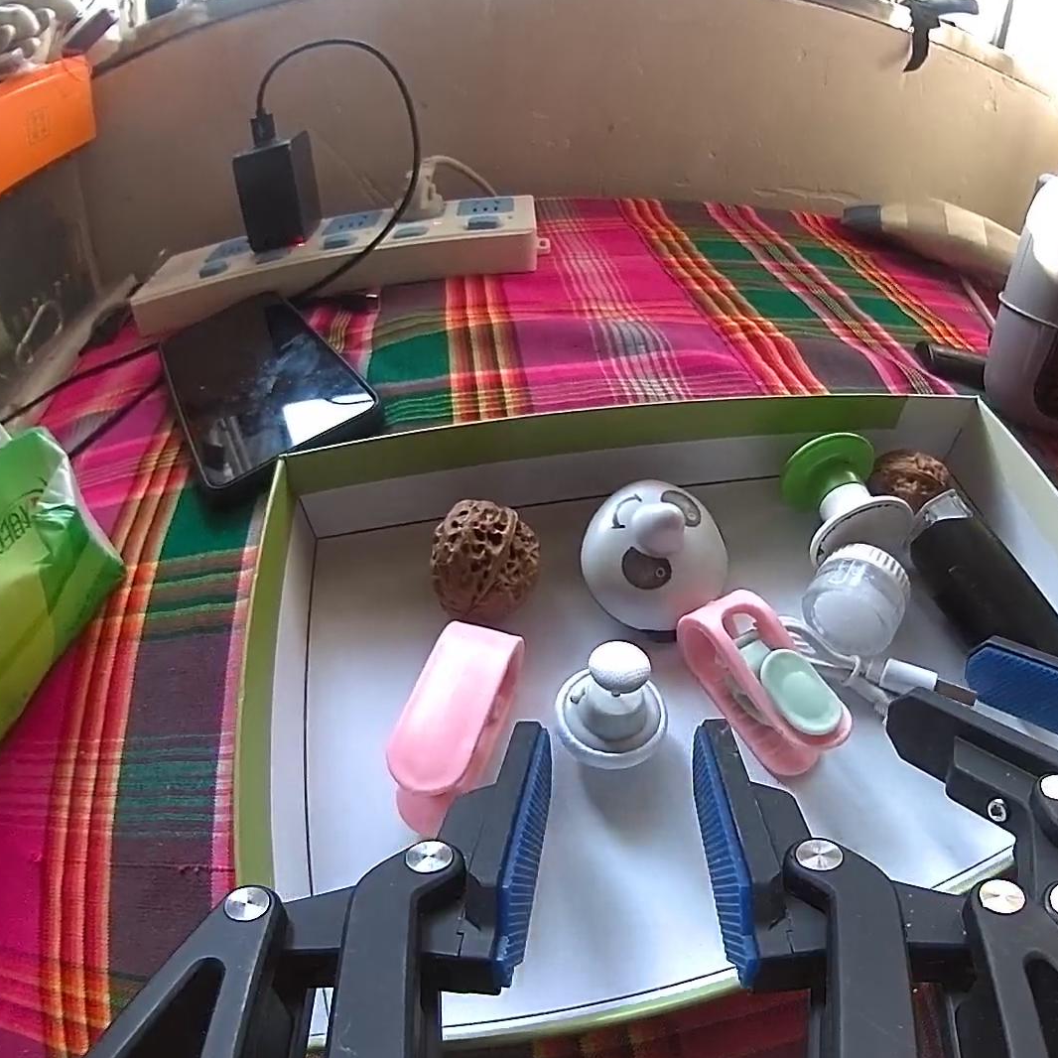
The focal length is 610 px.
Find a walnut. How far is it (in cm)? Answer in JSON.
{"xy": [484, 551], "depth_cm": 14.7}
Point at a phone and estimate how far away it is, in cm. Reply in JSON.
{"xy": [259, 385], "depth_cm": 21.4}
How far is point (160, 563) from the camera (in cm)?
16.8
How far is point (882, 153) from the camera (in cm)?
41.2
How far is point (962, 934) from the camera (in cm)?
6.3
